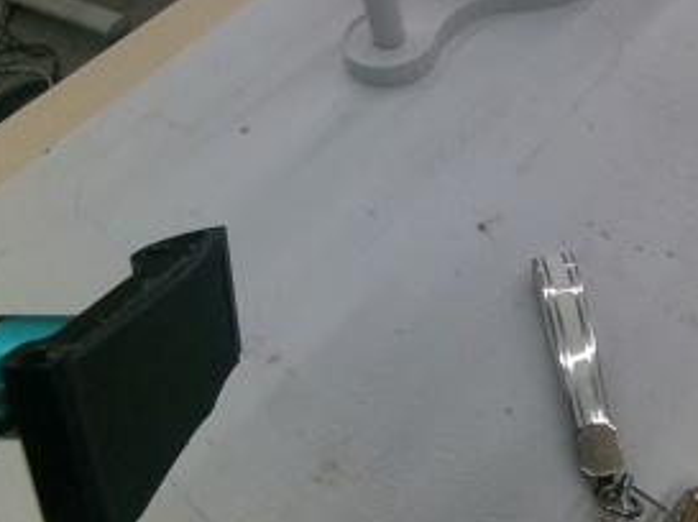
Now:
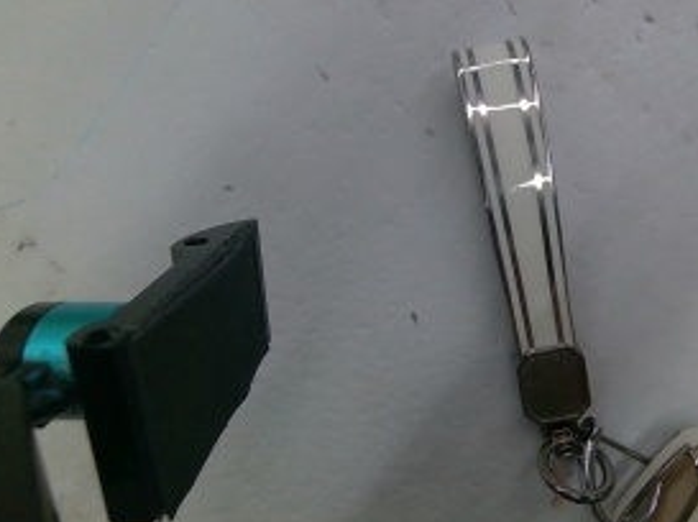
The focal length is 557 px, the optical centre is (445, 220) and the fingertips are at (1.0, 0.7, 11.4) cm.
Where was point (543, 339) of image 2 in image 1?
[592, 418]
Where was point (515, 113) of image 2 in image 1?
[569, 295]
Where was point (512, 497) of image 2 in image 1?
out of view
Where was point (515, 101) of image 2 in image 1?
[569, 287]
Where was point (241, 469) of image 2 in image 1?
[390, 512]
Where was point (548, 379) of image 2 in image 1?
[597, 444]
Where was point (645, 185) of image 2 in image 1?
[646, 337]
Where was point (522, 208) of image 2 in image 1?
[575, 344]
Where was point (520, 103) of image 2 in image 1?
[572, 289]
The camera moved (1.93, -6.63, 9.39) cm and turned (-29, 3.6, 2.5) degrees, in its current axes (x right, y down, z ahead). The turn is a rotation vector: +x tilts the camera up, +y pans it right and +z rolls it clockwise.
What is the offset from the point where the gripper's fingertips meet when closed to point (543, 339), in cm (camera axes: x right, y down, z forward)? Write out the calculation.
Same point in image 1: (592, 418)
Lens distortion: small
Without the rotation = (592, 418) rotated by (29, -3.6, -2.5) degrees = (551, 121)
Disparity in y = 121 − 339 = -218 px
Pixels from centre = 121 − 220 = -99 px
Depth = (focal length × move down − pixels from centre × move ahead) ÷ disparity = (557 × (-6.63) − (-99) × 9.39) ÷ (-218) = (-3692.91 − (-929.61)) ÷ (-218) = -2763.3 ÷ (-218) = 12.7 cm
Right of the camera = (x − centre x) × depth ÷ focal length = (543 − 445) × 12.7 ÷ 557 = 2.2 cm
Down from the camera = (y − centre y) × depth ÷ focal length = (339 − 220) × 12.7 ÷ 557 = 2.7 cm
Offset = (right, down, depth) − fingertips = (2.2, 2.7, 12.7) − (1.0, 0.7, 11.4) = (1.2, 2.0, 1.3) cm
If I closed now, would that point be between the fingertips? no
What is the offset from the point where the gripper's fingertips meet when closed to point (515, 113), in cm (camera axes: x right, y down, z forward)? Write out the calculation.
Same point in image 1: (569, 295)
Lens distortion: small
Without the rotation = (569, 295) rotated by (29, -3.6, -2.5) degrees = (536, -2)
Disparity in y = -2 − 113 = -115 px
Pixels from centre = -2 − 220 = -222 px
Depth = (focal length × move down − pixels from centre × move ahead) ÷ disparity = (557 × (-6.63) − (-222) × 9.39) ÷ (-115) = (-3692.91 − (-2084.58)) ÷ (-115) = -1608.33 ÷ (-115) = 14.0 cm
Right of the camera = (x − centre x) × depth ÷ focal length = (515 − 445) × 14.0 ÷ 557 = 1.8 cm
Down from the camera = (y − centre y) × depth ÷ focal length = (113 − 220) × 14.0 ÷ 557 = -2.7 cm
Offset = (right, down, depth) − fingertips = (1.8, -2.7, 14.0) − (1.0, 0.7, 11.4) = (0.8, -3.4, 2.6) cm
If I closed now, would that point be between the fingertips? no
